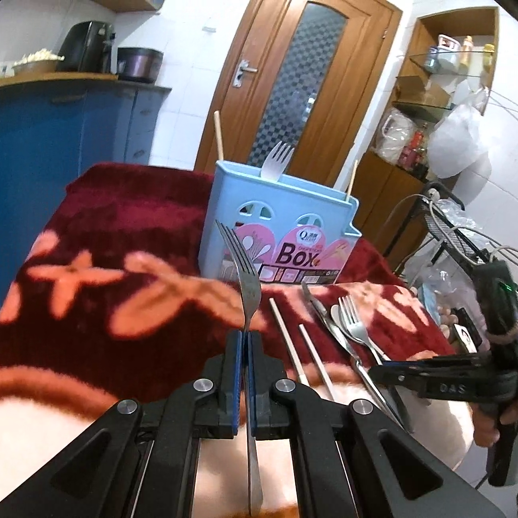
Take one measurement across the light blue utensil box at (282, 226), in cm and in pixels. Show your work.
Actual span ≈ 12.9 cm
Endpoints: (271, 282), (293, 176)
Span in pixels = √((293 − 271)² + (282 − 176)²) = 108 px
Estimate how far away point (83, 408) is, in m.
0.115
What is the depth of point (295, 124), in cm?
122.1
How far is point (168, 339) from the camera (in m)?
0.180
